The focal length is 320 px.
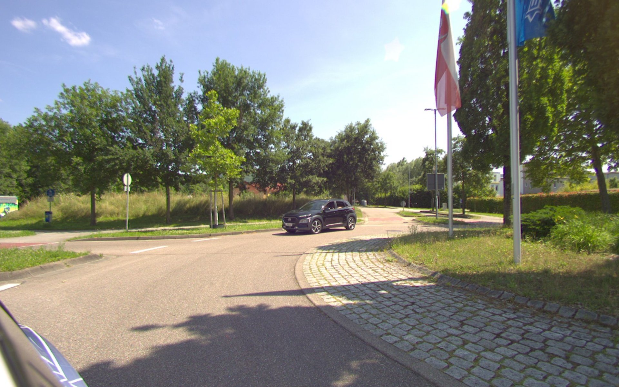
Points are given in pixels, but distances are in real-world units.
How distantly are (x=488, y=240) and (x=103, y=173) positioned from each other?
23.4 meters

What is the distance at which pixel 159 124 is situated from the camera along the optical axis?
74.3 feet

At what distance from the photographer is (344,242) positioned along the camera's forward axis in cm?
1062

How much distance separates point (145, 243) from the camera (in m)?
12.9

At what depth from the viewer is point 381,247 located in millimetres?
8936

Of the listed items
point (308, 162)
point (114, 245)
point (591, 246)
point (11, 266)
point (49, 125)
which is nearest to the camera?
point (591, 246)

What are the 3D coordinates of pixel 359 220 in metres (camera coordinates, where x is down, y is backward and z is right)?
(1.40, -16.52, 2.83)

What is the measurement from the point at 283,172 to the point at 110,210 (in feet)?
49.7

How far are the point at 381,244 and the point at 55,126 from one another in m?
22.4

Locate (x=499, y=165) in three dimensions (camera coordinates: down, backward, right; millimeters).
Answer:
(-846, -10499, 6352)

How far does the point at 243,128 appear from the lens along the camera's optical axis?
981 inches

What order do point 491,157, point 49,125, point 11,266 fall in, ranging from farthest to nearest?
point 49,125 > point 491,157 > point 11,266

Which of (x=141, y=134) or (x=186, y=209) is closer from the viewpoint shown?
(x=141, y=134)

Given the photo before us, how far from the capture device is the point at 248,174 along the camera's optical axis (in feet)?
97.6

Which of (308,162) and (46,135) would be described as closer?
(46,135)

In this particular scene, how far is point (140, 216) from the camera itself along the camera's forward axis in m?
27.7

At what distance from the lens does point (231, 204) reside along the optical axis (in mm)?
26163

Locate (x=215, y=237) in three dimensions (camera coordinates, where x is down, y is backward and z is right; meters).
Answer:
(2.04, -15.08, -4.18)

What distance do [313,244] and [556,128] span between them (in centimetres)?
842

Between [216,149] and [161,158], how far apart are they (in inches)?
310

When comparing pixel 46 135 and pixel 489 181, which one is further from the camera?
pixel 489 181

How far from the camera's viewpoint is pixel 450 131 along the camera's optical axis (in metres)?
9.32

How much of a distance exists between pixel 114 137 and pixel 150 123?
11.3ft
